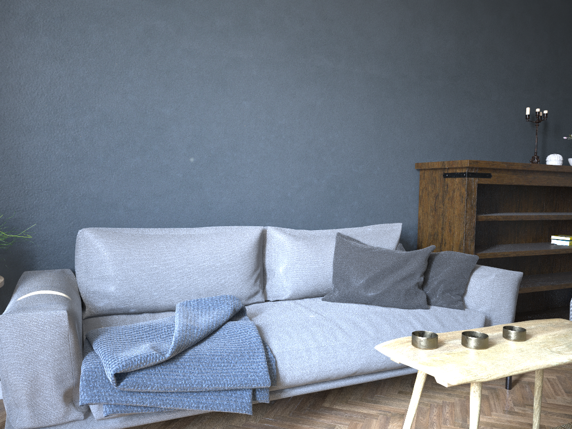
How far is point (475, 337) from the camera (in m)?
1.39
